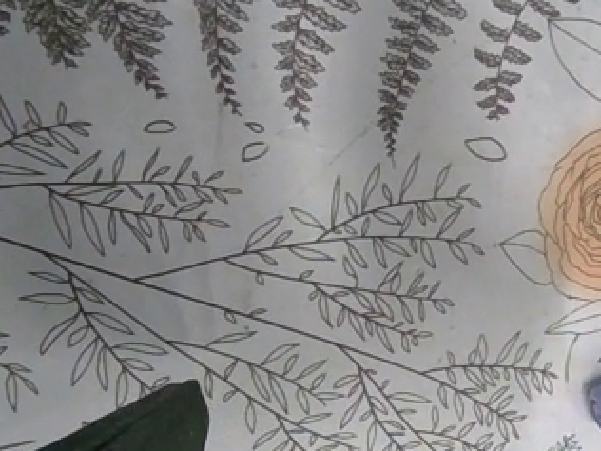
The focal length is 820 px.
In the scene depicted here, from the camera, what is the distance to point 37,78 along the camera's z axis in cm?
14.7

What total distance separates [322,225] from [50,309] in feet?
0.169

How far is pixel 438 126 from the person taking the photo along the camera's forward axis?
0.530 ft

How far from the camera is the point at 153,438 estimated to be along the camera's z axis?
12.8 cm

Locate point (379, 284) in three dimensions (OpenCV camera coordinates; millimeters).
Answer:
(17, 12, 168)

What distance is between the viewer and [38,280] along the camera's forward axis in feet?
0.510

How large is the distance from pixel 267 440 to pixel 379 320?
34 mm

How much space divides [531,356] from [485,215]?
36mm

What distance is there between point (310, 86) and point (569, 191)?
6.0cm

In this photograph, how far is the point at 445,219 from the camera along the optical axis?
167 millimetres

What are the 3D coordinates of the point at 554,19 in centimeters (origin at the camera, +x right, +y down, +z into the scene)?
(5.0, -4.1, 16.0)

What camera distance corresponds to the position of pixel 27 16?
14.5cm

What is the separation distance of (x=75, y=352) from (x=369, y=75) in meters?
0.075

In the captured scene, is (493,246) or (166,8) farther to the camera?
(493,246)

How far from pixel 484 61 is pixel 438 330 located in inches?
2.22

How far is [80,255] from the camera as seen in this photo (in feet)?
0.511

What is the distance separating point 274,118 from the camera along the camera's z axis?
0.156m

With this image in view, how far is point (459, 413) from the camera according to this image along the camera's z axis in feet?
0.587

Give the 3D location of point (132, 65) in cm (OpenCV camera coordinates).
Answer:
(-2.7, -2.7, 14.9)
